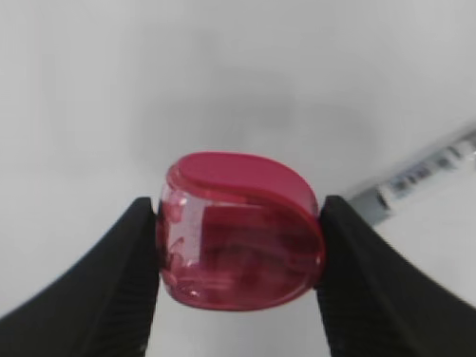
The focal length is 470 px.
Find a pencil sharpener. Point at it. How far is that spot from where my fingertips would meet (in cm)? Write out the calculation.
Where the fingertips would meet: pixel (236, 210), depth: about 12.1 cm
Pencil sharpener: pixel (240, 232), depth: about 10.9 cm
Ahead = object depth - fingertip depth = 10.9 - 12.1 = -1.2 cm
Right of the fingertips: about 0.1 cm
Down from the fingertips: about 0.3 cm
Straight-line distance = sqrt(ahead^2 + right^2 + down^2) = sqrt((-1.2)^2 + 0.1^2 + 0.3^2) = 1.2 cm
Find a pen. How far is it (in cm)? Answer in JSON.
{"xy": [452, 157], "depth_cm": 16.6}
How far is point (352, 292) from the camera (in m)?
0.085
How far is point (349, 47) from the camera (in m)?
0.165
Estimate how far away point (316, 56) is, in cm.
16.6
